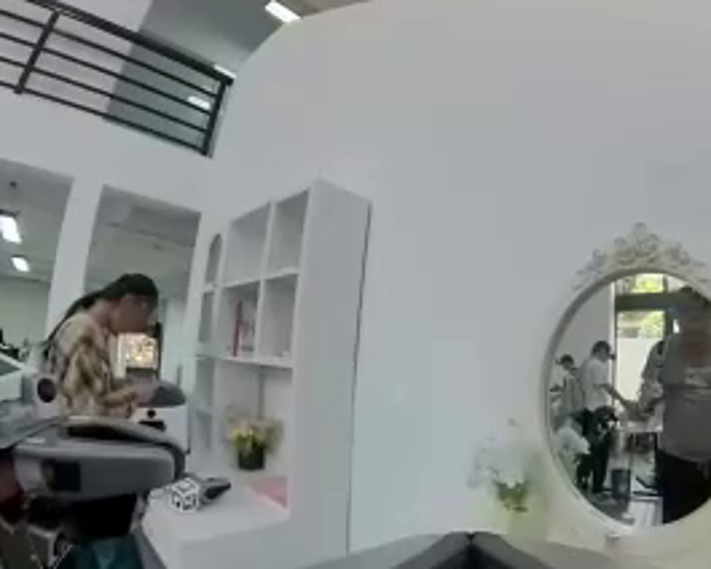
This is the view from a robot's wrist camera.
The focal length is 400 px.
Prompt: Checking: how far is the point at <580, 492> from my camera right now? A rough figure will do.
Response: 76 cm

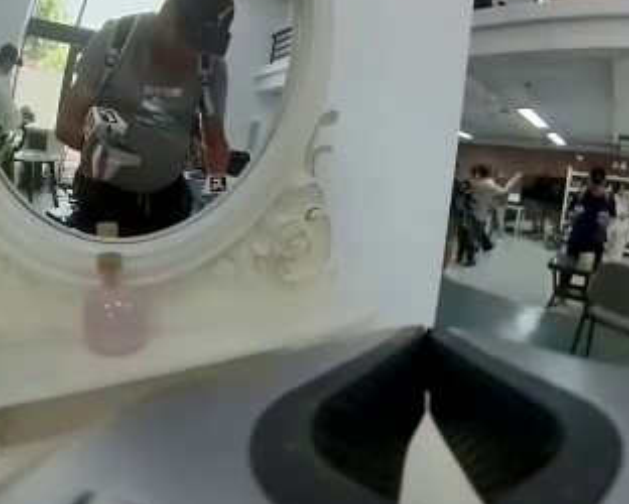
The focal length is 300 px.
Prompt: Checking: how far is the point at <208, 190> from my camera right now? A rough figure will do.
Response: 46 cm

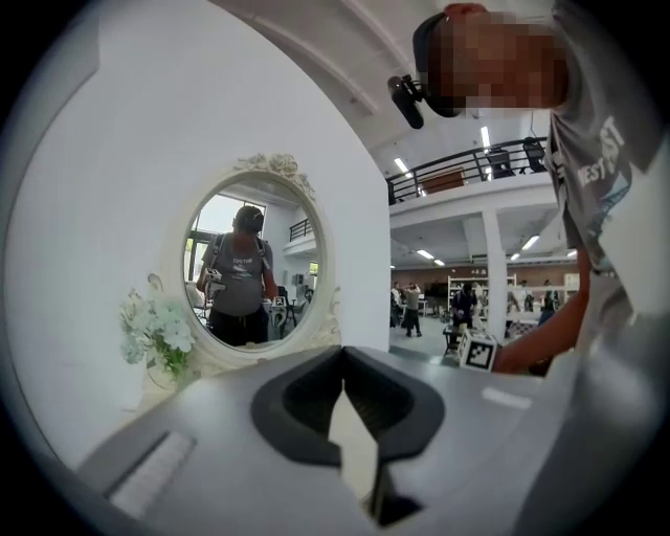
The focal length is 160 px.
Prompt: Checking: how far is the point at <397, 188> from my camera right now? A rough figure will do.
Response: 341 cm

